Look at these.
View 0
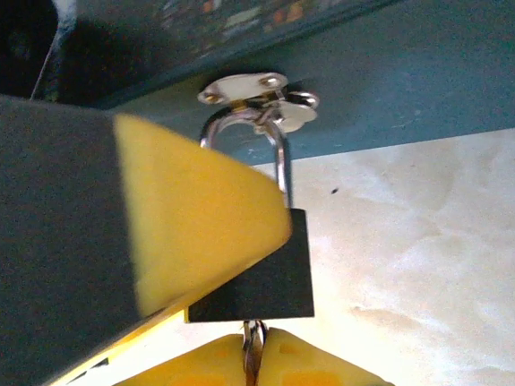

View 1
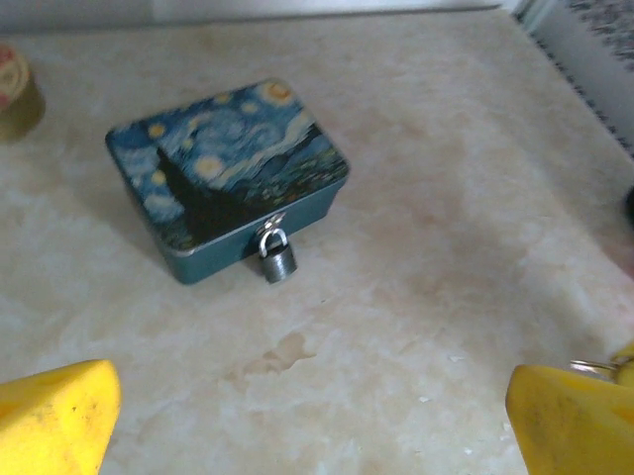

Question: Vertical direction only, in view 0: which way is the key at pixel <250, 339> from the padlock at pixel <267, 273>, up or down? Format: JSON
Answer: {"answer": "down"}

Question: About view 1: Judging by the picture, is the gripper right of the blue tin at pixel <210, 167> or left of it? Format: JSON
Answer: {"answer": "right"}

